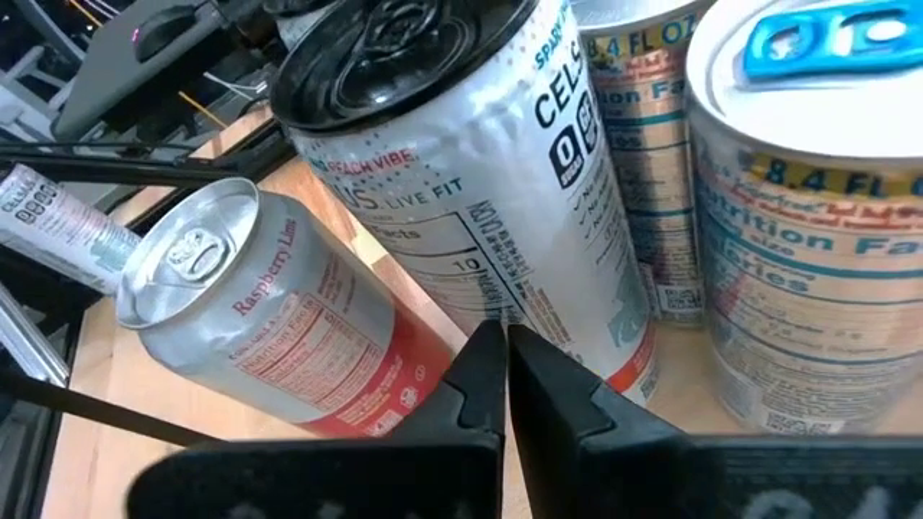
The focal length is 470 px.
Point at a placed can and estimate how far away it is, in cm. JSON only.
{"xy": [62, 232], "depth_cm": 36.1}
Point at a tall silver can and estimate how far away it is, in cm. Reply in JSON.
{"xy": [636, 33], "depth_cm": 9.1}
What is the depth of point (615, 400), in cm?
6.9
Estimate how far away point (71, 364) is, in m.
0.46
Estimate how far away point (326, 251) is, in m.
0.15
